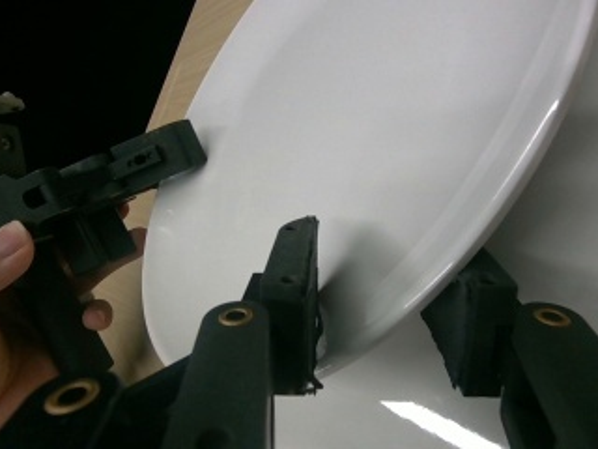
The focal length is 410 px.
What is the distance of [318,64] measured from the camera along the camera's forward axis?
18.8 centimetres

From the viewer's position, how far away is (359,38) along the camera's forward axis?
175 mm

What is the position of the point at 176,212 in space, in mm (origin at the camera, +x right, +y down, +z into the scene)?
(-61, -6, 211)

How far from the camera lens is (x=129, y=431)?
0.063m

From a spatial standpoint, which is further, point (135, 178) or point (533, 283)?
point (135, 178)

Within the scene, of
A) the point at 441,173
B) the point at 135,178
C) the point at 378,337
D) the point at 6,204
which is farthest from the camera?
the point at 135,178

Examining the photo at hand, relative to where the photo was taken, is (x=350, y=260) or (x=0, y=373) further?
(x=0, y=373)

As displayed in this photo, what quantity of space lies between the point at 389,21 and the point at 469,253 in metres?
0.124

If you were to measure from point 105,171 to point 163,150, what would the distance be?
0.027 meters

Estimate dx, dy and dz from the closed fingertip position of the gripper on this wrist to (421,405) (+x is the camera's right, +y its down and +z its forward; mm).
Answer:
(18, 48, 8)

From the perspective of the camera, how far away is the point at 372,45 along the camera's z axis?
0.168m

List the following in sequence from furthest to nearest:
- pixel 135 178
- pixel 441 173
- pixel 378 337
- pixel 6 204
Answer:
pixel 135 178 > pixel 6 204 > pixel 441 173 > pixel 378 337

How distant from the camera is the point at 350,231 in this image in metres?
0.132

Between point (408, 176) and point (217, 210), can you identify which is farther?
point (217, 210)

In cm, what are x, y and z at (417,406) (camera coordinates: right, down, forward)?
(3.6, 5.5, 12.0)

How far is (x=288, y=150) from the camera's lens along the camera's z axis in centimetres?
18.1

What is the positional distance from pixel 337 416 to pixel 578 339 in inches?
3.86

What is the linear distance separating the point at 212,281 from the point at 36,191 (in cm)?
8.4

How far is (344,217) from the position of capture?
0.458 ft

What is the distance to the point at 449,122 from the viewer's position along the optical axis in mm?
113

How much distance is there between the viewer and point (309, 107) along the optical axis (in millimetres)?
183

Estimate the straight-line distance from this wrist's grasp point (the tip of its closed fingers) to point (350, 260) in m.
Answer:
0.010

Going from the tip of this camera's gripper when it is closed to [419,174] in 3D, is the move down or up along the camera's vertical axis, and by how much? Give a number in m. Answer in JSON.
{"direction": "up", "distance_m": 0.021}

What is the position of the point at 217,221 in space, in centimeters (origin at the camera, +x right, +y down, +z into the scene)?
(-3.7, -0.1, 19.2)

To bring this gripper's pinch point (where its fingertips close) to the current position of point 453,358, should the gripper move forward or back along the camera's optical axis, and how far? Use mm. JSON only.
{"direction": "back", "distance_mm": 34}

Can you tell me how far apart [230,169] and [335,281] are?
4.07 inches

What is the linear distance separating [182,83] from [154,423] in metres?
0.376
